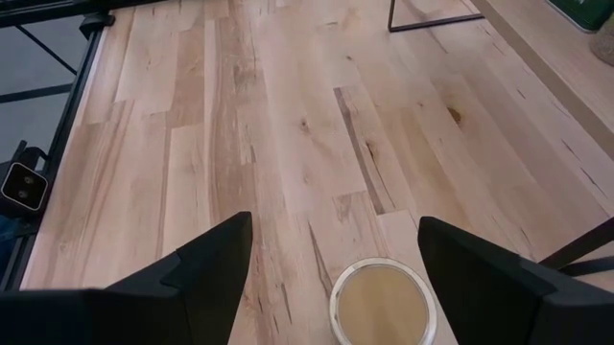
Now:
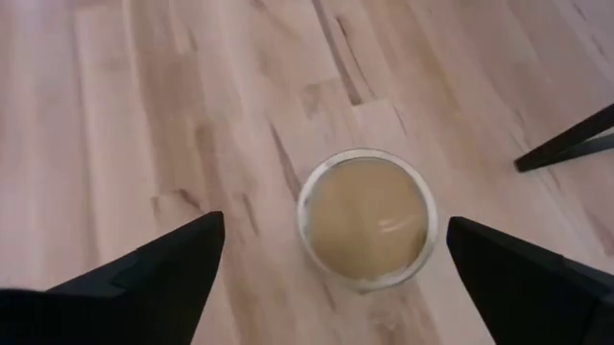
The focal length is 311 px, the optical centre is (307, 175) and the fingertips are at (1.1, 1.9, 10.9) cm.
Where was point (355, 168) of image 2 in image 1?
[376, 273]
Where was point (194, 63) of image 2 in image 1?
[252, 172]
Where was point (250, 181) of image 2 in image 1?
[288, 272]
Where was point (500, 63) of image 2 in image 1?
[503, 186]
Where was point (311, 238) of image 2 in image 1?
[339, 325]
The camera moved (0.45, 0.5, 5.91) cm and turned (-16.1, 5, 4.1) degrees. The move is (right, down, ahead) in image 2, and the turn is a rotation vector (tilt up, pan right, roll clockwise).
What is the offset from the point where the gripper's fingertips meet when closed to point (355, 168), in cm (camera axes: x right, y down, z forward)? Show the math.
Same point in image 1: (376, 273)
Lens distortion: small
Corrected for the turn = (376, 273) rotated by (16.1, -5, -4.1) degrees = (349, 178)
Disparity in y = 178 - 168 = 10 px
Pixels from centre = 178 - 175 = 3 px
Depth = (focal length * move down - pixels from centre * move ahead) / disparity = (311 * 0.5 - 3 * 5.91) / 10 = (155.5 - 17.73) / 10 = 137.77 / 10 = 13.8 cm
Right of the camera = (x - centre x) * depth / focal length = (355 - 307) * 13.8 / 311 = 2.1 cm
Down from the camera = (y - centre y) * depth / focal length = (168 - 175) * 13.8 / 311 = -0.3 cm
From the fingertips = (right, down, depth) - fingertips = (2.1, -0.3, 13.8) - (1.1, 1.9, 10.9) = (1.0, -2.2, 2.9) cm
Between the fingers? no
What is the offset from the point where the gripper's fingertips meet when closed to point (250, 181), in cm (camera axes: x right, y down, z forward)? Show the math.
Same point in image 1: (288, 272)
Lens distortion: small
Corrected for the turn = (288, 272) rotated by (16.1, -5, -4.1) degrees = (266, 184)
Disparity in x = 266 - 250 = 16 px
Pixels from centre = 266 - 307 = -41 px
Depth = (focal length * move right - pixels from centre * move ahead) / disparity = (311 * 0.45 - (-41) * 5.91) / 16 = (139.95 - (-242.31)) / 16 = 382.26 / 16 = 23.9 cm
Right of the camera = (x - centre x) * depth / focal length = (250 - 307) * 23.9 / 311 = -4.4 cm
Down from the camera = (y - centre y) * depth / focal length = (181 - 175) * 23.9 / 311 = 0.5 cm
From the fingertips = (right, down, depth) - fingertips = (-4.4, 0.5, 23.9) - (1.1, 1.9, 10.9) = (-5.5, -1.4, 13.0) cm
Between the fingers? no
